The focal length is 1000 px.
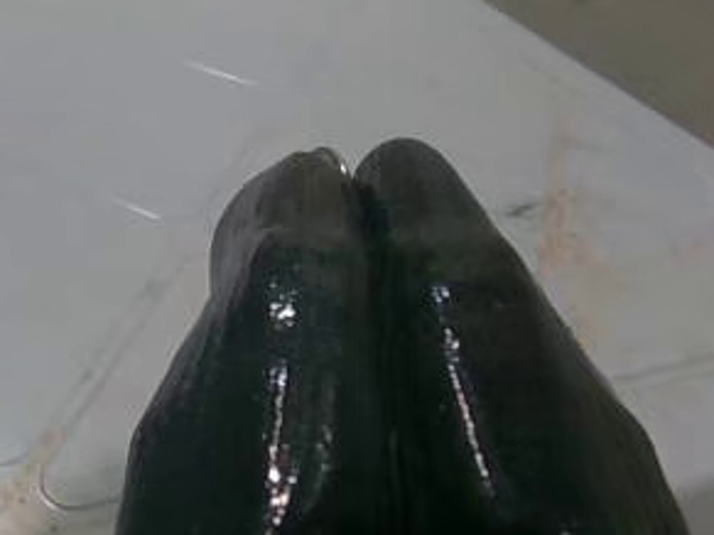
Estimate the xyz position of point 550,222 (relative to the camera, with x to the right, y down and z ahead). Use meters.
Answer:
(0.069, -0.017, 0.367)

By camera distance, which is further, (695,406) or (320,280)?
(695,406)

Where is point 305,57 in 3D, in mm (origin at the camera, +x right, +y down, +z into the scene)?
(-25, -97, 452)

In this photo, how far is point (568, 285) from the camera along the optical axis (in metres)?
0.336

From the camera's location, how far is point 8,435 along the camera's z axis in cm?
24.2

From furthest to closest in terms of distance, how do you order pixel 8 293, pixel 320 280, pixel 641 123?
pixel 641 123 > pixel 8 293 > pixel 320 280

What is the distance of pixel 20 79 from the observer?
1.286 feet

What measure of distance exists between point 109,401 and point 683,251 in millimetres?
213

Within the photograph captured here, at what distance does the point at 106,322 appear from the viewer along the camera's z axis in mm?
281

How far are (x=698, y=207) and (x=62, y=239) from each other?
0.239 metres

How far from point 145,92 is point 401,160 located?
326 mm

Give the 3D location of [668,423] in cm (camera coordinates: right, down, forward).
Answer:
(8.6, 4.2, 29.5)

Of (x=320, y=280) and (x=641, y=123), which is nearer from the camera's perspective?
(x=320, y=280)

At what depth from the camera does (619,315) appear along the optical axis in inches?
12.97

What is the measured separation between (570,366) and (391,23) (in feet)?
1.503

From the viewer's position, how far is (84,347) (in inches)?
10.71

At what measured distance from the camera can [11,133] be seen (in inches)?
13.95

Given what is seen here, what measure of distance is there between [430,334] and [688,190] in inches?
14.07

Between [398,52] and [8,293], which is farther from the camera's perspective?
[398,52]

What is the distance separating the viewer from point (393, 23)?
0.510 meters

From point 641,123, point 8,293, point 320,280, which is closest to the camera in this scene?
point 320,280

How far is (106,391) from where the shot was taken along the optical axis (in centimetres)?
26.0

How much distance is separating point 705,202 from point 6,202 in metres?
0.262
